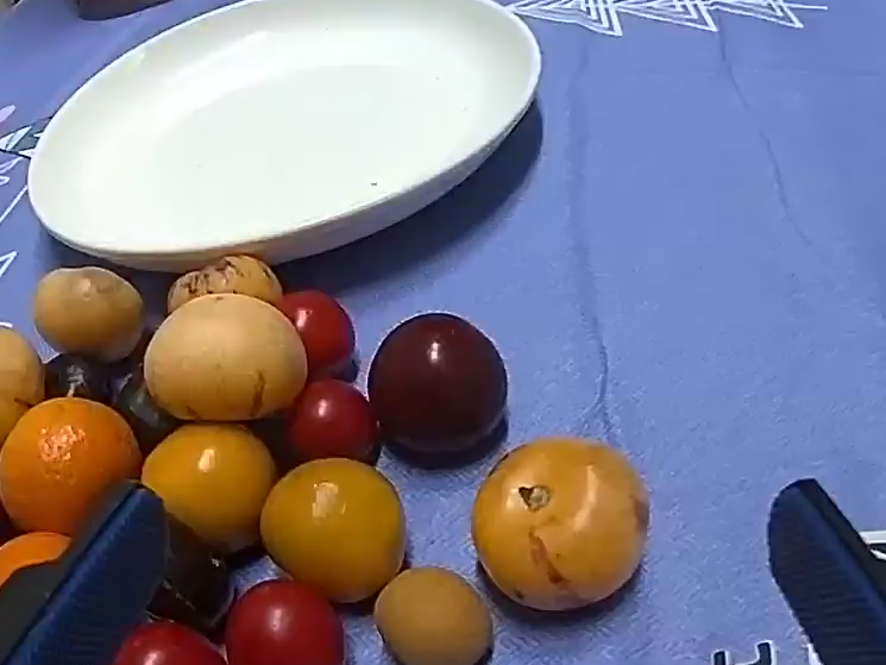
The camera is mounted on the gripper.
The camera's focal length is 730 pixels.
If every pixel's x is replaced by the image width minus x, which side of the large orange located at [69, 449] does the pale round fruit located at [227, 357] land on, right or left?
left
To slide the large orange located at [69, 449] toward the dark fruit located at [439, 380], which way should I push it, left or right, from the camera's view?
right
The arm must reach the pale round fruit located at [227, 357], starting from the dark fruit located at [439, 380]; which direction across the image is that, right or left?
left
